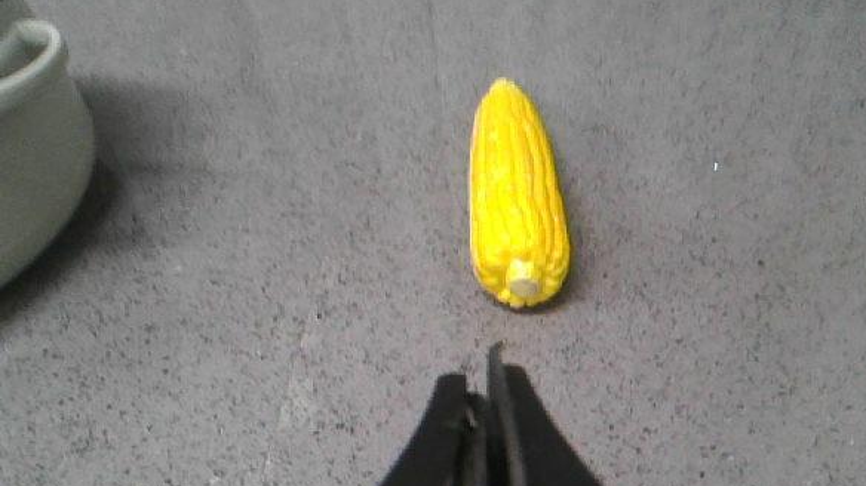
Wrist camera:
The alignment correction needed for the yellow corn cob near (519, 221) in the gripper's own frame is 0.02 m to the right and 0.05 m down.
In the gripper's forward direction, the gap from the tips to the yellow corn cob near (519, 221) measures 0.24 m.
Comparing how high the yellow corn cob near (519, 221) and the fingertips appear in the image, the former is higher.
